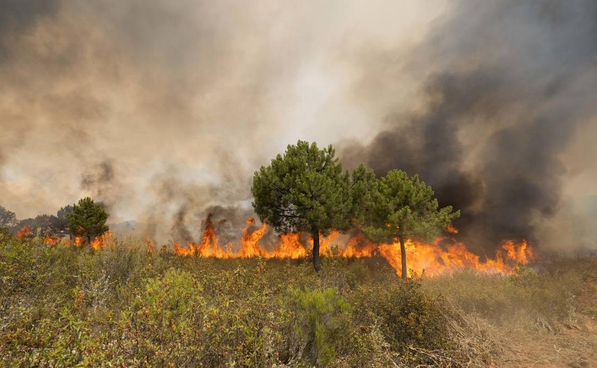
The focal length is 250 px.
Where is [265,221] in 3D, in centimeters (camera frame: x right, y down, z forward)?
(-270, 309, 2036)

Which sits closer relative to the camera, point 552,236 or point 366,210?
point 366,210

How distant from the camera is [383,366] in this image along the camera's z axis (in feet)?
17.7

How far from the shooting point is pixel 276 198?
19408 millimetres

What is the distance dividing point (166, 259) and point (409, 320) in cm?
1141

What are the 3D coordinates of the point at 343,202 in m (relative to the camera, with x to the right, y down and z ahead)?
(3.38, 1.48, 19.79)

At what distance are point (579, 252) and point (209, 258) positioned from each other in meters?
36.9

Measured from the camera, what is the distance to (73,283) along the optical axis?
7.36 m

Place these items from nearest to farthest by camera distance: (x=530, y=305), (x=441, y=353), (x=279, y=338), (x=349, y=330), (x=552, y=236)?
1. (x=279, y=338)
2. (x=349, y=330)
3. (x=441, y=353)
4. (x=530, y=305)
5. (x=552, y=236)

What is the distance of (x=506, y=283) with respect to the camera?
1396 cm

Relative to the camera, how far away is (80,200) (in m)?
29.1

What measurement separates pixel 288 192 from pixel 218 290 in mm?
14119

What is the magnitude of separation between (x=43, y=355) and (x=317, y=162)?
1744cm

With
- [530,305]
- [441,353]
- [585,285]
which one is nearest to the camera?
[441,353]

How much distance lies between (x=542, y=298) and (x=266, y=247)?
77.6 ft

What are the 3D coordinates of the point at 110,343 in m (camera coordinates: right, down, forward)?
(-2.32, 1.97, 3.04)

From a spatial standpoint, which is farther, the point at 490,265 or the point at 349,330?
the point at 490,265

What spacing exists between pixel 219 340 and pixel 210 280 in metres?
2.44

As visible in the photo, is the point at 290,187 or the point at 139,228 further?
the point at 139,228

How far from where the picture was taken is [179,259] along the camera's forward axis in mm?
14522

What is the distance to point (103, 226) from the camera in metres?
29.6

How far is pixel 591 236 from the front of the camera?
39.5 metres

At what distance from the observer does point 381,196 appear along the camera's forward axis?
19.1 m
